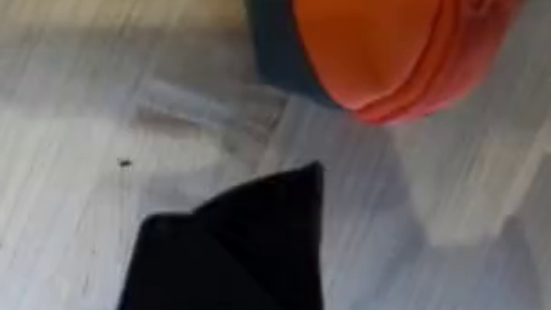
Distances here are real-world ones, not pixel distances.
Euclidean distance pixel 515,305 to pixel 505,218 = 3.5 centimeters
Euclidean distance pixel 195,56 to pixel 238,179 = 4.7 centimeters
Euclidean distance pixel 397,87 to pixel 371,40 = 1.6 centimeters
